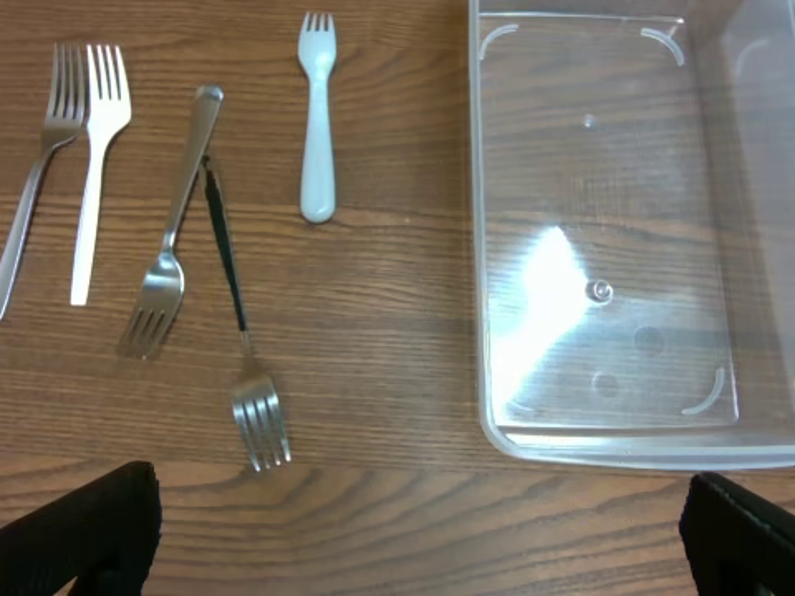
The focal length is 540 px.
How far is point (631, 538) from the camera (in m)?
0.306
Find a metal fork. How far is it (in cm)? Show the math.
Location: (159, 300)
Edge pixels: (140, 356), (221, 90)
Apparent span = √((221 - 140)² + (356 - 90)²) = 278 px
Real span ≈ 18.3 cm
Distance = focal length × real span / apparent span = 540 × 18.3 / 278 = 35.5 cm
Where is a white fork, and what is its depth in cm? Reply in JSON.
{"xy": [111, 100], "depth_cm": 35.4}
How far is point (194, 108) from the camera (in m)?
0.358
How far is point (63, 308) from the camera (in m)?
0.323
